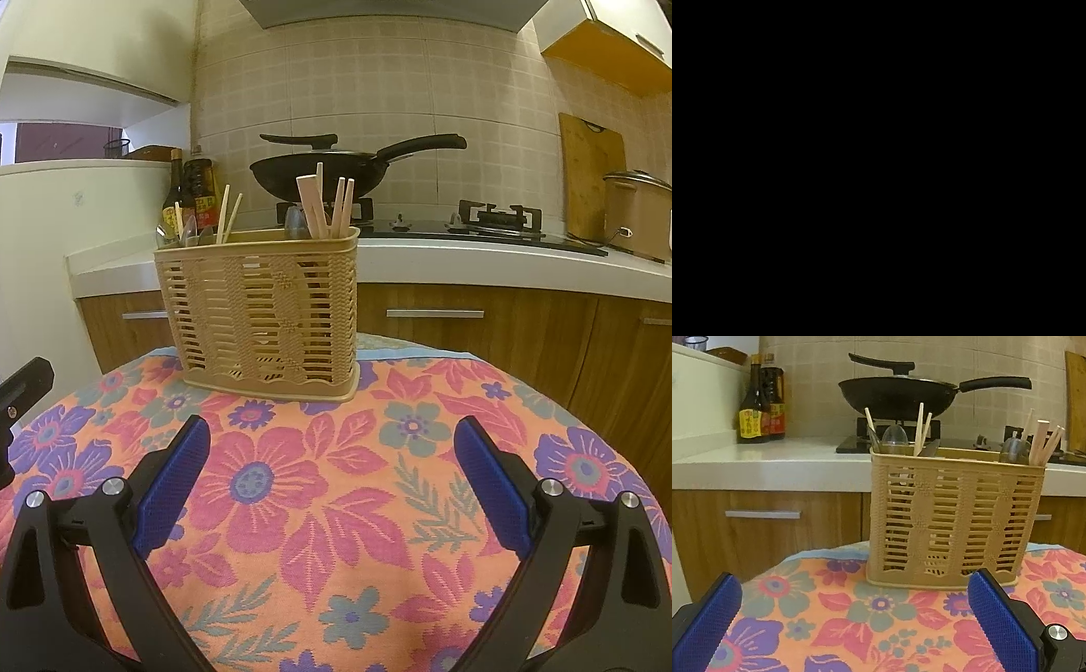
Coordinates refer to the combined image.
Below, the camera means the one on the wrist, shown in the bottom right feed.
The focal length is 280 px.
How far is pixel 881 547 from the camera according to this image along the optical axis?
0.293m

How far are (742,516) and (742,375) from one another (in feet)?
1.892

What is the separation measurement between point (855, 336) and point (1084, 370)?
102.1 cm

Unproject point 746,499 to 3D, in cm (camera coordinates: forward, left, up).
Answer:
(45.7, 23.1, 0.5)

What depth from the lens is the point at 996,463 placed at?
25.5cm

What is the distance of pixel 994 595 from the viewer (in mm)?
93

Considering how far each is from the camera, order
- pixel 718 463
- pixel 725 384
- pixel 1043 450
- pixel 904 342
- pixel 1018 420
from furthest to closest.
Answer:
pixel 1018 420, pixel 904 342, pixel 725 384, pixel 718 463, pixel 1043 450

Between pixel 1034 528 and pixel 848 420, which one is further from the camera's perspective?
pixel 848 420

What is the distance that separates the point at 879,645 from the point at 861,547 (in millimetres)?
181

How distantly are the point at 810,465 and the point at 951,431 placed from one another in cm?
72.8

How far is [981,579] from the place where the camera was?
0.104 metres

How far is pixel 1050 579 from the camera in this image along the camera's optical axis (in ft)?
1.026

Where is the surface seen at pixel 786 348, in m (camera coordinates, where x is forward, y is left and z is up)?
(0.895, 0.333, 0.580)

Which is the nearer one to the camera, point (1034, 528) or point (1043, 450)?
point (1043, 450)

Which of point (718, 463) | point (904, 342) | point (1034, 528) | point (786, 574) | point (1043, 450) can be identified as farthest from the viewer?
point (904, 342)

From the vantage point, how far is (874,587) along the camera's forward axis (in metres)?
0.303

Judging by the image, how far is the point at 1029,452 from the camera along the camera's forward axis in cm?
25.9

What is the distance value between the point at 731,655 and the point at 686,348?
2.047 feet

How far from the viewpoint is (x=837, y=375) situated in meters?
0.940

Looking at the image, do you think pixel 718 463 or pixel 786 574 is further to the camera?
pixel 718 463

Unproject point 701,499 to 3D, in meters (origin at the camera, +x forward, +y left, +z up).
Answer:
(0.453, 0.328, 0.007)

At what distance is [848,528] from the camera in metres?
0.480

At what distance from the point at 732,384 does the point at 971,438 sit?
33.75 inches
